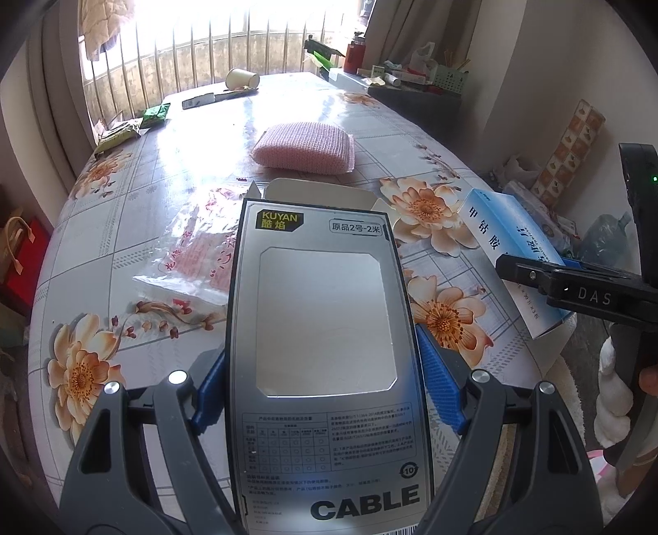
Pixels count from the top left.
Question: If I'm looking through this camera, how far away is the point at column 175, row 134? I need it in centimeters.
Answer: 30.4 cm

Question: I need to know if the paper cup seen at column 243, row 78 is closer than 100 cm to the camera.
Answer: Yes

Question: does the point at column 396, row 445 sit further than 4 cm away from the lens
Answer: Yes

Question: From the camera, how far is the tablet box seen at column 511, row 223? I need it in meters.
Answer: 0.160 m

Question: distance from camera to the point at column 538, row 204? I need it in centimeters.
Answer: 100.8 cm

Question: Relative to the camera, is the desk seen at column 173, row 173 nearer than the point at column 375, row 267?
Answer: No

